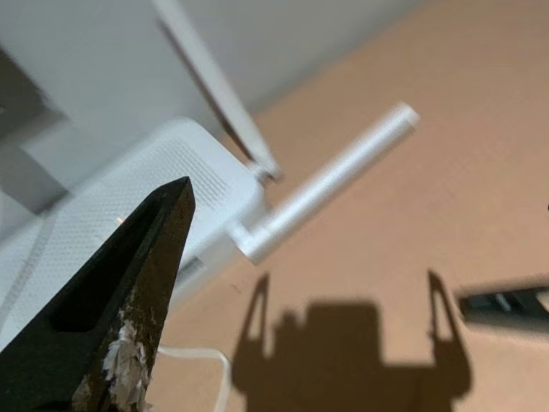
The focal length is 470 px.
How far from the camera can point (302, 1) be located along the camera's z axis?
416 mm

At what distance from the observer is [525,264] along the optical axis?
0.943 feet

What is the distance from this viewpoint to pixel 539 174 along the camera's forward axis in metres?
0.316

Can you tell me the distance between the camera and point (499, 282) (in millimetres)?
288

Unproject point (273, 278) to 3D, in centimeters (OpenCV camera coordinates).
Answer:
(0.0, 5.4, 35.0)

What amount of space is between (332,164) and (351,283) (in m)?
0.096

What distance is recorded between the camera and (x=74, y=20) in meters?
0.324

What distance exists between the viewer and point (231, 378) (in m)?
0.321

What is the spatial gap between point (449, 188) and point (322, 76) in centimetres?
17.5

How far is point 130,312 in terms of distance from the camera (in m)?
0.083

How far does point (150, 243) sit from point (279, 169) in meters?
0.311

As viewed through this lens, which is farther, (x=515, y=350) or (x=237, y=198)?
(x=237, y=198)

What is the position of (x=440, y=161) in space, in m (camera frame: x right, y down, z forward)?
(0.128, -0.035, 0.352)

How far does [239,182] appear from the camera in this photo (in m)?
0.358

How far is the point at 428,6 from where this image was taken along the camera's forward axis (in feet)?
1.466

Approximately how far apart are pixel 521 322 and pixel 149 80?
318 mm

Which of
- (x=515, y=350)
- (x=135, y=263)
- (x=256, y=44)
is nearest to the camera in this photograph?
(x=135, y=263)

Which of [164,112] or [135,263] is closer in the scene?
[135,263]

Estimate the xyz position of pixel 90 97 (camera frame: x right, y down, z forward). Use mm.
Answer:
(-132, -79, 362)

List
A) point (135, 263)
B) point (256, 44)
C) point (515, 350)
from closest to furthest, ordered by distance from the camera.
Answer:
1. point (135, 263)
2. point (515, 350)
3. point (256, 44)

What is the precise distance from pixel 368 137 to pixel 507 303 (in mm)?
163

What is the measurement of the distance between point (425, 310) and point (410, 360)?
0.110 feet

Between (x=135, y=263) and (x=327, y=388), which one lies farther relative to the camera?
(x=327, y=388)
